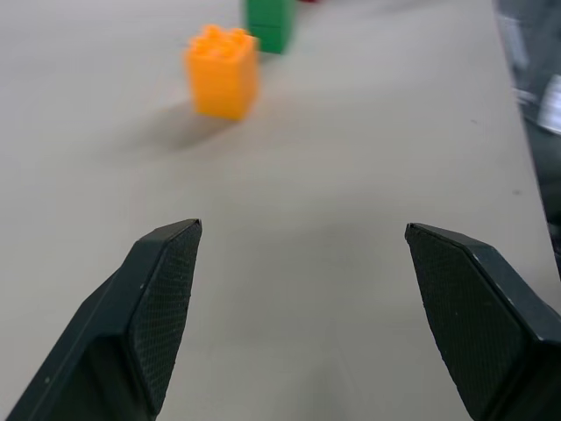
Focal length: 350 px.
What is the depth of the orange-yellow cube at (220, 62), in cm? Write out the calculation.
Real span ≈ 5.4 cm
Edge pixels: (220, 28), (220, 117)
Span in the image = 117 - 28 = 89 px
Depth = focal length * real span / span in the image = 350 * 5.4 / 89 = 21.2 cm
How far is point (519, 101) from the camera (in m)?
0.237
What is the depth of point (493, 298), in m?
0.063
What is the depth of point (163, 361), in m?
0.069
